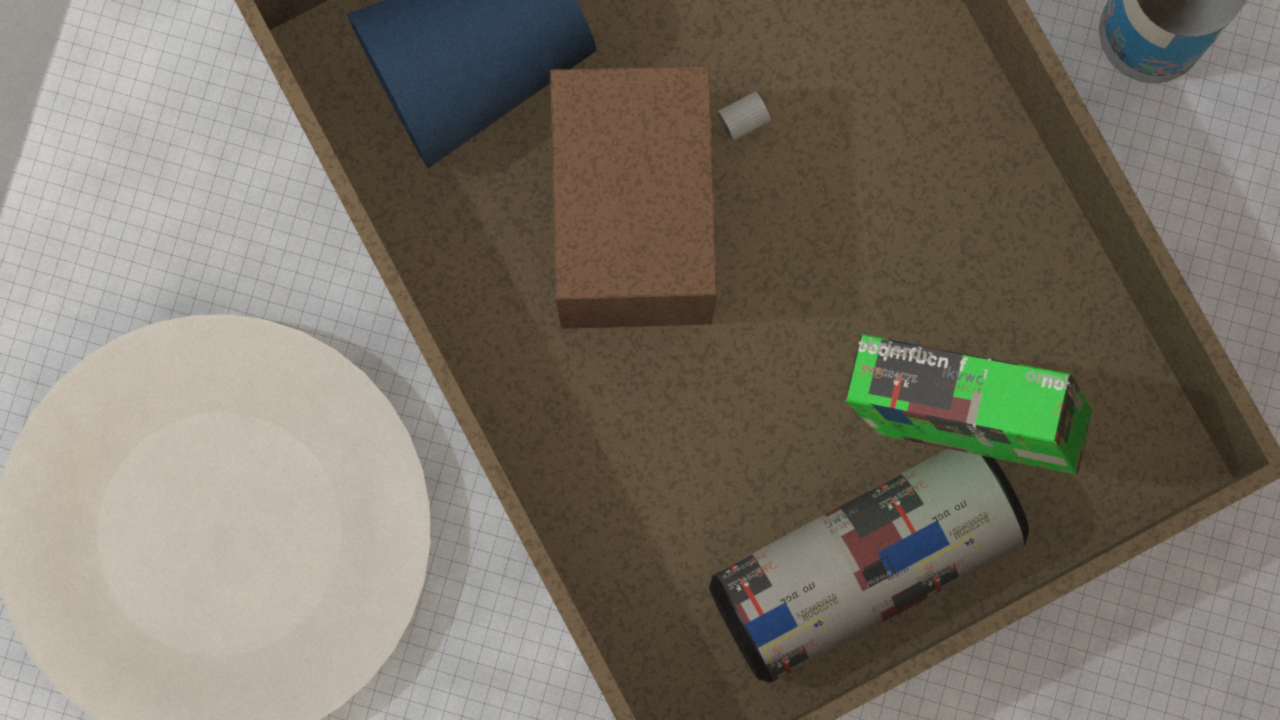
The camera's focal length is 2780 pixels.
Input: So how far away from us is the plate @ (212, 526) in this picture?
[1] 6.9 feet
[2] 4.1 feet
[3] 1.4 feet
[4] 2.4 feet
Output: [2]
Input: So how far away from us is the cup @ (466, 60) in this picture?
[1] 6.6 feet
[2] 3.9 feet
Output: [2]
Input: So how far away from us is the can @ (868, 560) in this picture?
[1] 6.4 feet
[2] 3.9 feet
Output: [2]
